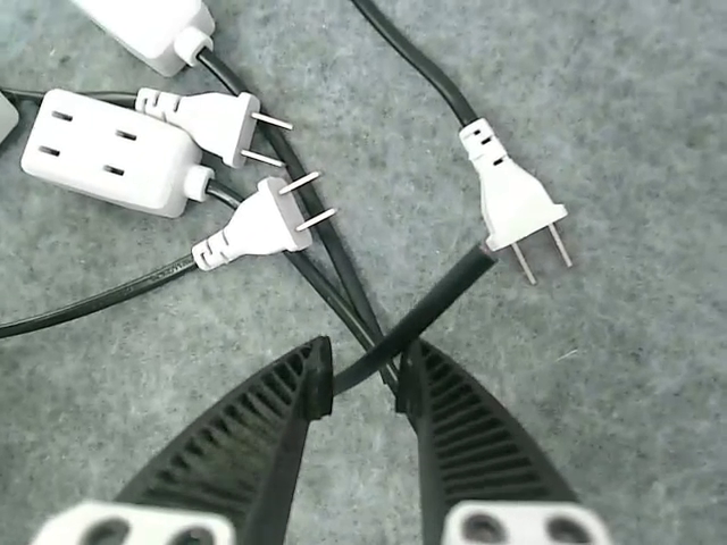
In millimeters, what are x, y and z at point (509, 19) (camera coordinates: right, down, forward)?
(51, -84, 175)

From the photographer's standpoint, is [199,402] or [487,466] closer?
[487,466]

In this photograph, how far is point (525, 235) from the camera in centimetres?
15.6

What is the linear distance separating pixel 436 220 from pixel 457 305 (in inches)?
1.13

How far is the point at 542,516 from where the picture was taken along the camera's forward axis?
0.249ft

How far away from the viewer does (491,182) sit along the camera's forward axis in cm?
15.9

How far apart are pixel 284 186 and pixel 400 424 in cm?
8.4

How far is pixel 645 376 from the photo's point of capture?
0.155 m

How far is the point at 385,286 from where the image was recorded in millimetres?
169

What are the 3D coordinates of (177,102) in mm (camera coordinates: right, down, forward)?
(-59, -54, 169)

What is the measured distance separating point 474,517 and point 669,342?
0.112 metres

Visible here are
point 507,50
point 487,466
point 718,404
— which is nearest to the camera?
point 487,466

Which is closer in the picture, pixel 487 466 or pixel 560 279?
pixel 487 466

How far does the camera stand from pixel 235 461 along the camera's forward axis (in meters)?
0.089

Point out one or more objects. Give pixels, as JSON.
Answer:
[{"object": "black cable stub", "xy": [437, 300]}]

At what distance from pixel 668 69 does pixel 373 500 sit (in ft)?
0.543

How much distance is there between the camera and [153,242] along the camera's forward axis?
0.589ft

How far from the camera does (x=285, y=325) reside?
0.170 meters
